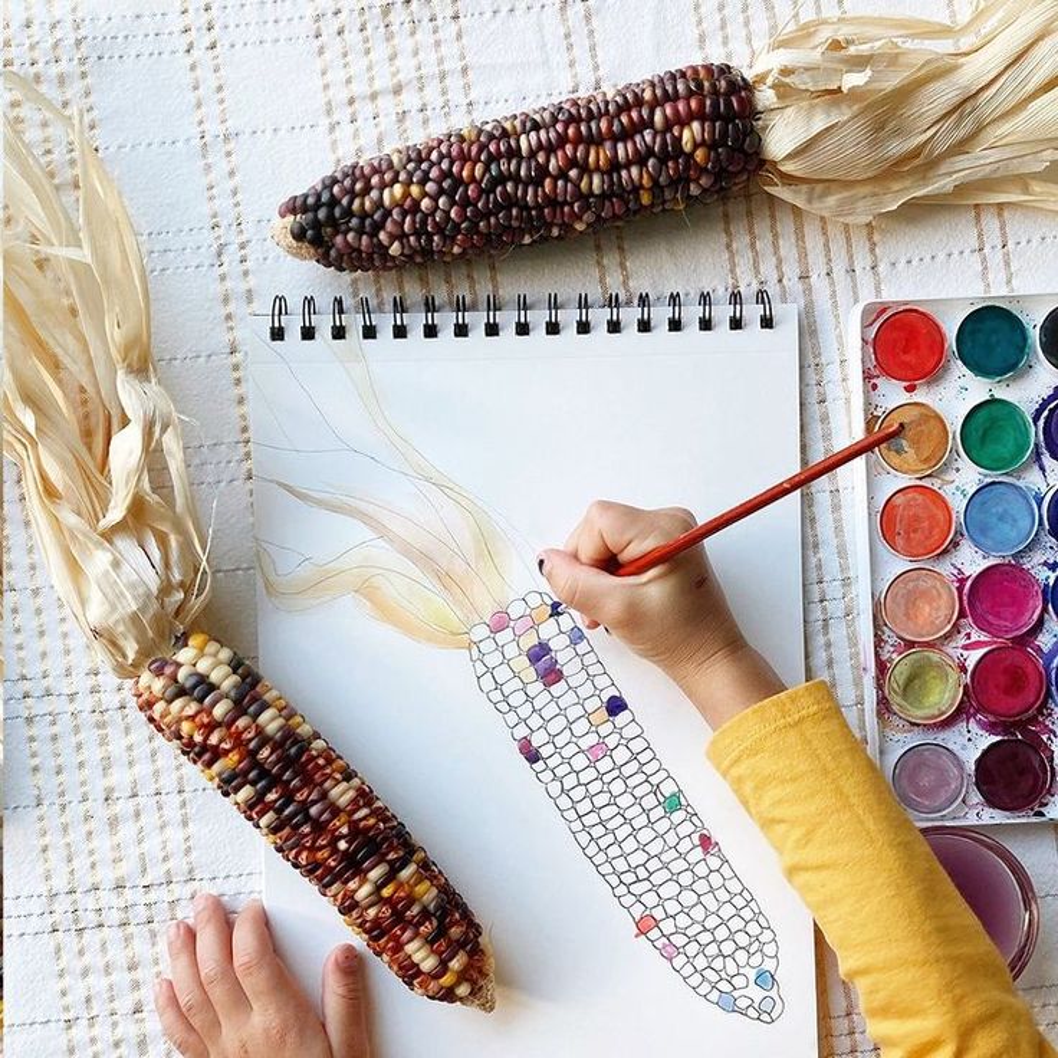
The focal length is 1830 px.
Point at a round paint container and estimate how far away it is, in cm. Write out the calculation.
Pixel: (991, 889)
Edges: (949, 827), (1031, 958)
Size in the image = sqrt((1031 - 949)^2 + (958 - 827)^2) = 155 px
Physical size ≈ 6.4 cm
Distance from the camera = focal length * physical size / size in the image = 1830 * 6.4 / 155 = 75.6 cm
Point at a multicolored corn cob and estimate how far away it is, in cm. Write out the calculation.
Pixel: (531, 176)
Edges: (276, 240), (751, 120)
Size in the image = sqrt((751 - 276)^2 + (240 - 120)^2) = 490 px
Physical size ≈ 19.6 cm
Distance from the camera = focal length * physical size / size in the image = 1830 * 19.6 / 490 = 73.2 cm
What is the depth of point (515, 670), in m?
0.767
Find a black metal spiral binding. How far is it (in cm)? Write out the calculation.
Pixel: (519, 314)
Edges: (269, 322), (774, 309)
Size in the image = sqrt((774 - 269)^2 + (322 - 309)^2) = 505 px
Physical size ≈ 21.2 cm
Distance from the camera = focal length * physical size / size in the image = 1830 * 21.2 / 505 = 76.8 cm
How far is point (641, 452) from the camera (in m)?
0.768
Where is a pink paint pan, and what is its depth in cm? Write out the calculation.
Pixel: (1004, 600)
Edges: (963, 590), (1042, 611)
Size in the image = sqrt((1042 - 963)^2 + (611 - 590)^2) = 82 px
Physical size ≈ 3.4 cm
Distance from the camera = focal length * physical size / size in the image = 1830 * 3.4 / 82 = 75.9 cm
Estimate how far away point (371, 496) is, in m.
0.768
